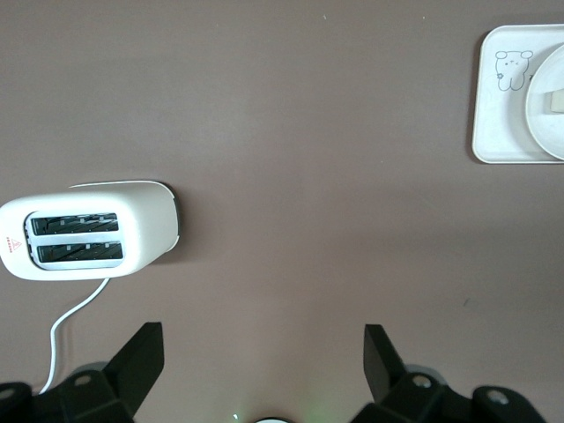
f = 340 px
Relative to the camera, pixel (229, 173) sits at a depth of 62.0 centimetres.
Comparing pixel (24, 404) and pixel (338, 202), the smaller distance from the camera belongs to pixel (24, 404).
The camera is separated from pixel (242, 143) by 60.9 centimetres.
